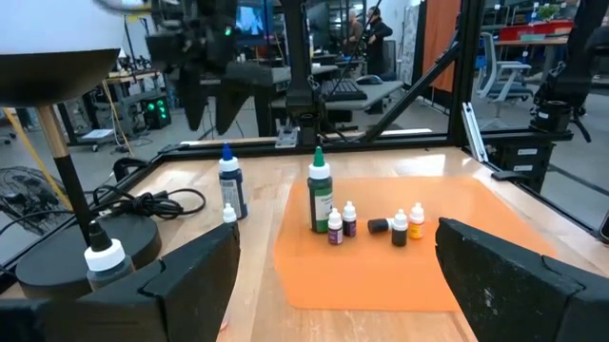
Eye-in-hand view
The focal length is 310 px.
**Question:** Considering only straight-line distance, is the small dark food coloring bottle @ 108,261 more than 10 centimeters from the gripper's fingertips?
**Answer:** Yes.

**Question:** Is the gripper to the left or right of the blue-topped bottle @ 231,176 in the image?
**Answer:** right

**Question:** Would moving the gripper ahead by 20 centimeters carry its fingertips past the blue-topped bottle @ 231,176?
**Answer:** No.

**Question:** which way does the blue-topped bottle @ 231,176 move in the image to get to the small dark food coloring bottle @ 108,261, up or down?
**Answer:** down

